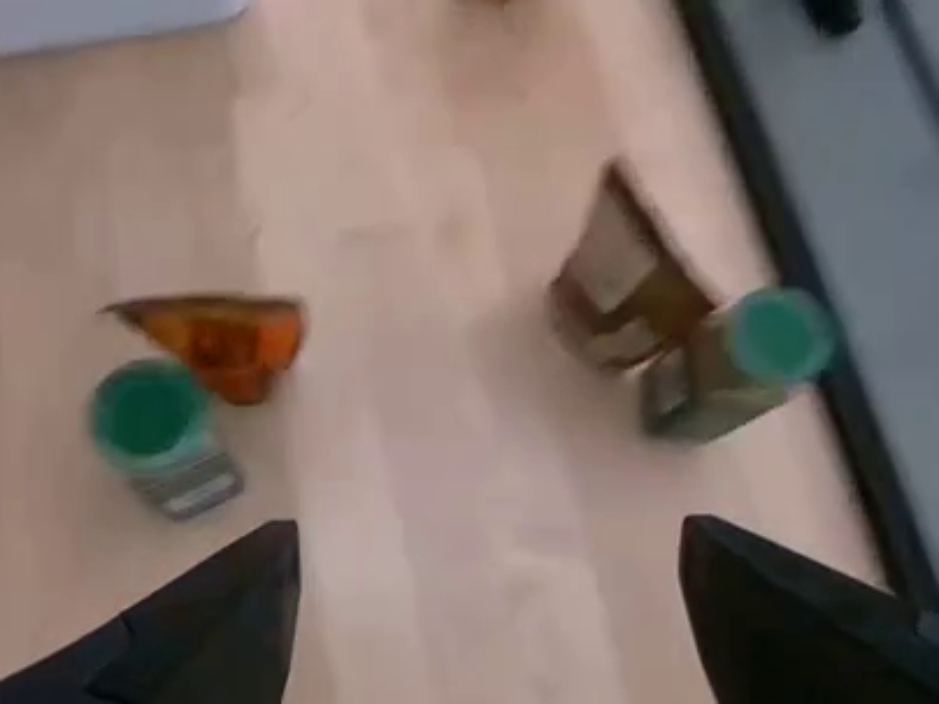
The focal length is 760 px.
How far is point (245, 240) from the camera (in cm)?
42.4
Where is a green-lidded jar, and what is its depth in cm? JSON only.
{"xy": [761, 349], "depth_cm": 32.0}
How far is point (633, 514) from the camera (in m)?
0.40
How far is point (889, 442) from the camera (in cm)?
41.3
